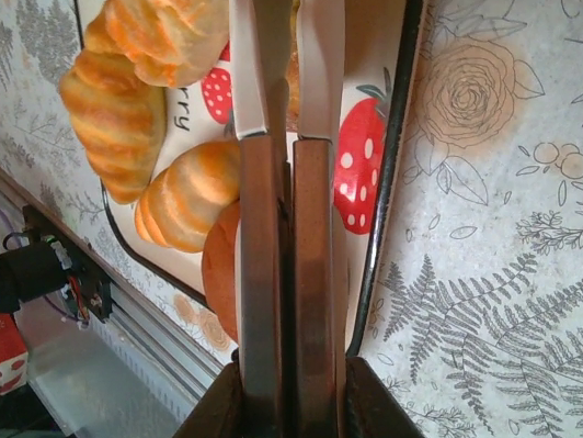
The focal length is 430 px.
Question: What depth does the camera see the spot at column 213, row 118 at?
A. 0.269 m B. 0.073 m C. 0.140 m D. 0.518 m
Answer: A

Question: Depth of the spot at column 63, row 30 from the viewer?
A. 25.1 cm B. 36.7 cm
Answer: B

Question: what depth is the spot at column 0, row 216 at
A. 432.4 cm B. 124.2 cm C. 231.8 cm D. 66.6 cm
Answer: D

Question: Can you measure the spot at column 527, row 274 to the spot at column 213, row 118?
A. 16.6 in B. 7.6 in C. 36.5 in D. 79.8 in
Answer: B

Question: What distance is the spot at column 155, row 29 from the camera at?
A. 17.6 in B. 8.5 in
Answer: B

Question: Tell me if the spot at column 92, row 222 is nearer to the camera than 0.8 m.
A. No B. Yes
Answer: B

